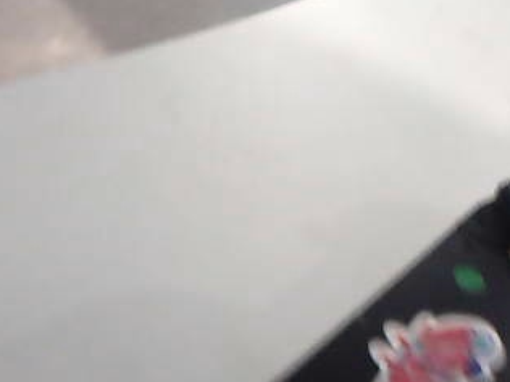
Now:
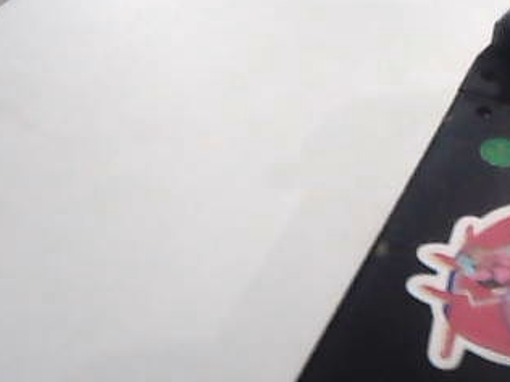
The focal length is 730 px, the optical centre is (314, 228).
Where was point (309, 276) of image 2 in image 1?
[318, 296]
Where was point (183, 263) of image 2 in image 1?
[239, 255]
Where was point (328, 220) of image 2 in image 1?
[347, 265]
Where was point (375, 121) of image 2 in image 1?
[408, 212]
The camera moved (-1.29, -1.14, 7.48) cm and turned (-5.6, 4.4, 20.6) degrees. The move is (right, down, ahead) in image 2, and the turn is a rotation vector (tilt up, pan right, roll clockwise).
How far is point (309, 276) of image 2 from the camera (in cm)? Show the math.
In image 1: (318, 296)
Lens distortion: small
Without the rotation = (318, 296) rotated by (5.6, -4.4, -20.6) degrees = (274, 230)
Disparity in y = 230 - 276 = -46 px
Pixels from centre = 230 - 228 = 2 px
Depth = (focal length × move down - pixels from centre × move ahead) / disparity = (730 × (-1.14) - 2 × 7.48) / (-46) = (-832.2 - 14.96) / (-46) = -847.16 / (-46) = 18.4 cm
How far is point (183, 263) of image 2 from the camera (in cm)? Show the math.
In image 1: (239, 255)
Lens distortion: small
Without the rotation = (239, 255) rotated by (5.6, -4.4, -20.6) degrees = (185, 220)
Disparity in y = 220 - 263 = -43 px
Pixels from centre = 220 - 228 = -8 px
Depth = (focal length × move down - pixels from centre × move ahead) / disparity = (730 × (-1.14) - (-8) × 7.48) / (-43) = (-832.2 - (-59.84)) / (-43) = -772.36 / (-43) = 18.0 cm
